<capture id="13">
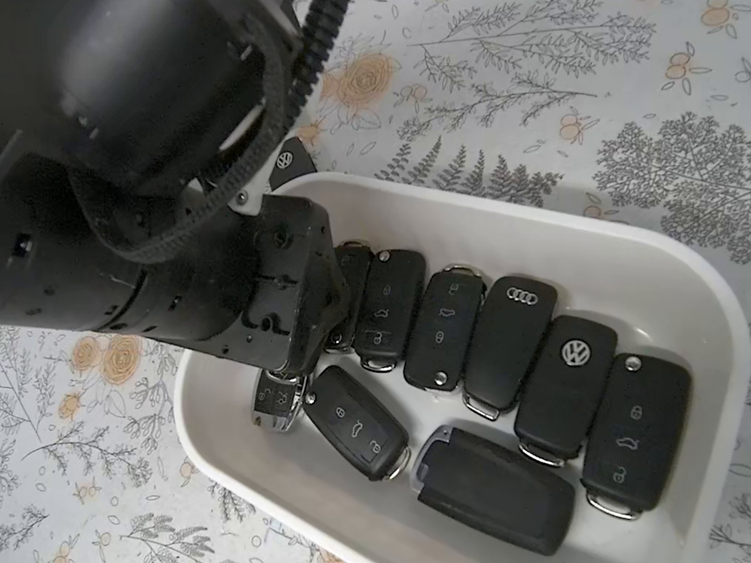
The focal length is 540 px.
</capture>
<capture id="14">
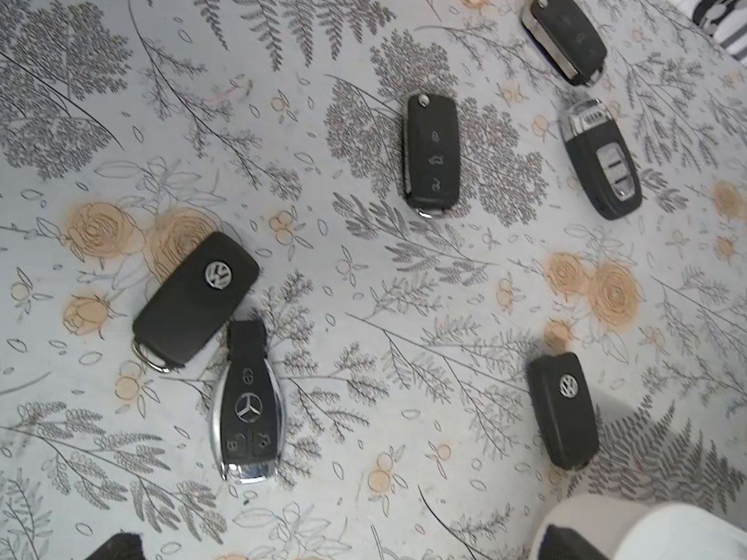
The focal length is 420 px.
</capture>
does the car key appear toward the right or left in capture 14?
Left
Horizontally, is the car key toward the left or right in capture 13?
Right
